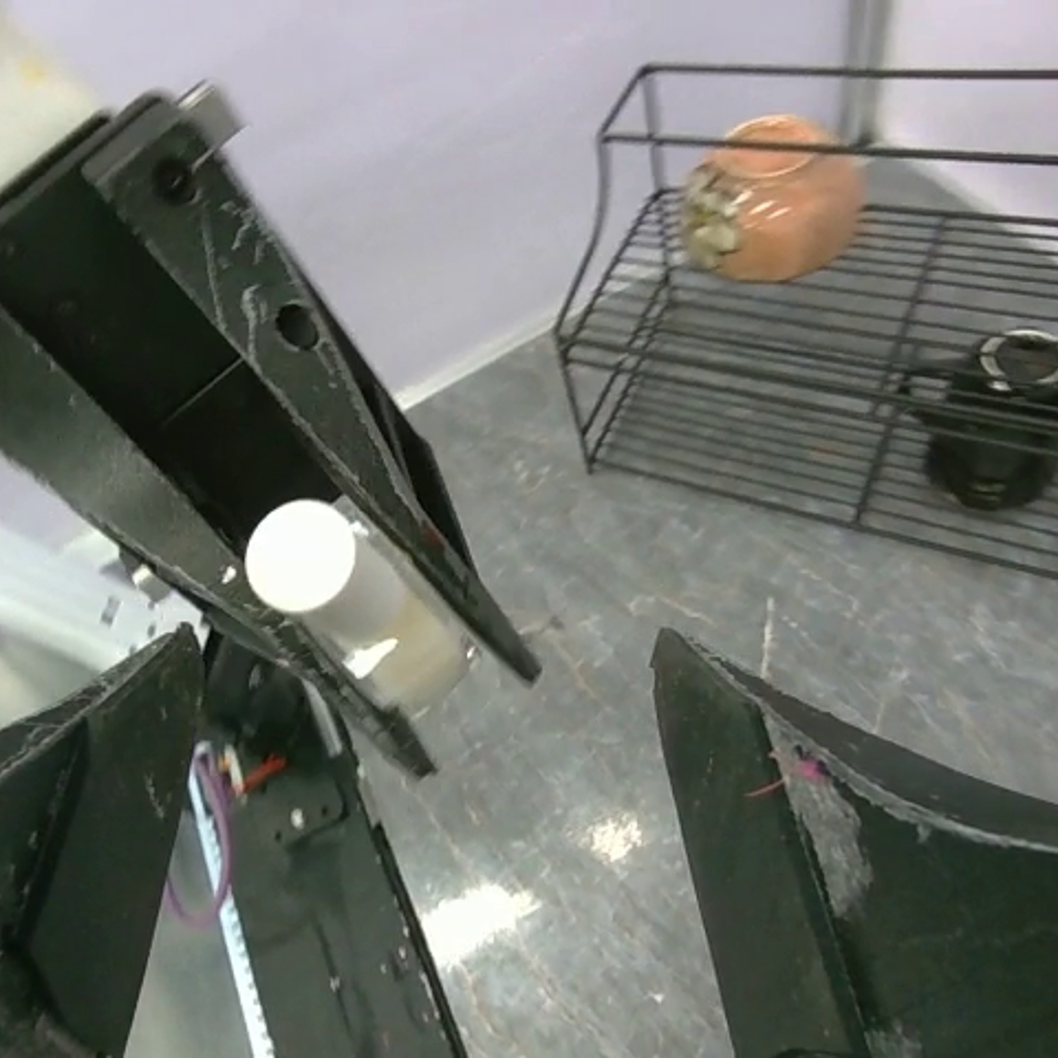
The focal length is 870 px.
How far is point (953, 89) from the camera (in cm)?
77.0
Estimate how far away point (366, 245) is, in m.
0.78
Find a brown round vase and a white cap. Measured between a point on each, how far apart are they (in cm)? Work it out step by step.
Brown round vase: pixel (768, 214), depth ≈ 58.3 cm
White cap: pixel (314, 567), depth ≈ 13.8 cm
Offset across the image ≈ 32.9 cm
Depth offset = 58.3 - 13.8 = 44.5 cm
Distance = sqrt(offset across the image^2 + depth offset^2) = sqrt(32.9^2 + 44.5^2) = 55.3 cm
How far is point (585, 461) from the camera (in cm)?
75.6
